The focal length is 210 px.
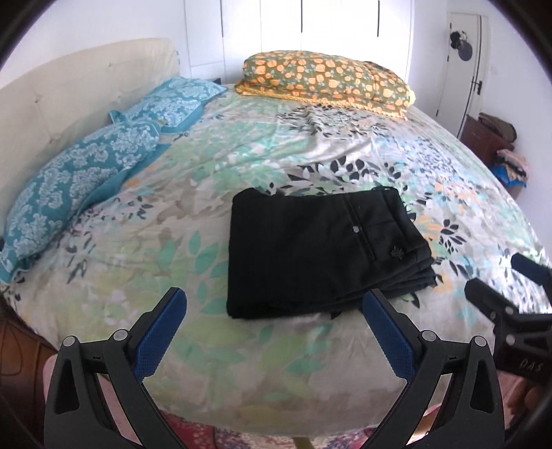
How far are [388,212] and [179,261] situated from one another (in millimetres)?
363

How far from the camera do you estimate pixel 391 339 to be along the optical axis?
0.234 feet

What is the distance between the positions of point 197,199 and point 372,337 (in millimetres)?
425

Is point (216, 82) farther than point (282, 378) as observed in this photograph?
Yes

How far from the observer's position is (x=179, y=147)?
634mm

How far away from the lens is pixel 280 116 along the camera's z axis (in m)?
0.827

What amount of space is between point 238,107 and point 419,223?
0.949 metres

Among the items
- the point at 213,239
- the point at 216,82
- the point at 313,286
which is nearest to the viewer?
the point at 313,286

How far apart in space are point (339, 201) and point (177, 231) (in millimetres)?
307

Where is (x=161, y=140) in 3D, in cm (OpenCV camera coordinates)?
(-42.6, -33.8, 68.6)

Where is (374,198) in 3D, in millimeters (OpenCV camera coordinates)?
(181, -54, 350)

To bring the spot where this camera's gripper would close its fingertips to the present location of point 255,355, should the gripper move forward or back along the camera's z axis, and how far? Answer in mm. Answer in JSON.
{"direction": "forward", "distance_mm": 97}

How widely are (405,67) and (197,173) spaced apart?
99.62 inches

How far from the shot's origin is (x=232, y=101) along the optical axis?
39.83 inches

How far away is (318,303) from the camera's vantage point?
0.249 m

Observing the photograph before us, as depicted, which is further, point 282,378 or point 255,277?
point 255,277

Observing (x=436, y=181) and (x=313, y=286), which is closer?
(x=313, y=286)

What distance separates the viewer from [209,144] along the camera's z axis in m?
0.630

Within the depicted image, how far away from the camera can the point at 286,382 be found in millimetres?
201

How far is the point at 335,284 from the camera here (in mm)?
257

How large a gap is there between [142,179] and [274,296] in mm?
509

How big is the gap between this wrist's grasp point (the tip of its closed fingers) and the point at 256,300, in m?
0.137

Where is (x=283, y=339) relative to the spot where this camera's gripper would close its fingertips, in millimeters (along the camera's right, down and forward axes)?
(13, 104, 112)

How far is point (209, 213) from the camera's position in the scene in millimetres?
417

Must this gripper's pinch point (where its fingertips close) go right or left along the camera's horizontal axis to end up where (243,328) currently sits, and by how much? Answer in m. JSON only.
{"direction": "left", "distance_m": 0.039}

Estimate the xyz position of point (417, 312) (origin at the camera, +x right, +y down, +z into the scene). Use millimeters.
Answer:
(218, 126, 250)

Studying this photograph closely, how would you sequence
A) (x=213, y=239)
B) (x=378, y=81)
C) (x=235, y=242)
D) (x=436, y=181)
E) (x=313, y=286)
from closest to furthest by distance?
1. (x=313, y=286)
2. (x=235, y=242)
3. (x=213, y=239)
4. (x=436, y=181)
5. (x=378, y=81)
